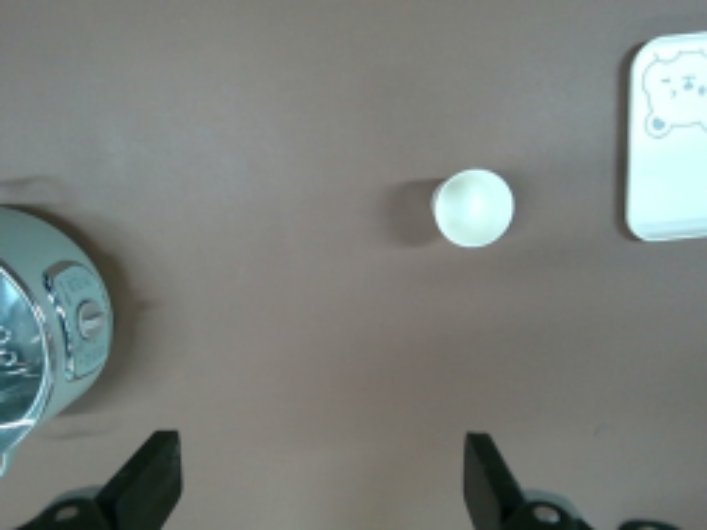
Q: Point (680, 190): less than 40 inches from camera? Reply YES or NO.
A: YES
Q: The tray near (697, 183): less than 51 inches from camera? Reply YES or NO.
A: YES
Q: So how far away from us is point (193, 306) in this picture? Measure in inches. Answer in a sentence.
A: It's about 22.7 inches away.
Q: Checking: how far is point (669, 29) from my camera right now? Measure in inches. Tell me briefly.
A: 20.7 inches, roughly.
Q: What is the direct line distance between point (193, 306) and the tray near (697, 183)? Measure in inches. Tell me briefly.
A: approx 23.9 inches
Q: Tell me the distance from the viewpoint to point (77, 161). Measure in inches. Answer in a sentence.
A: That's 21.3 inches.
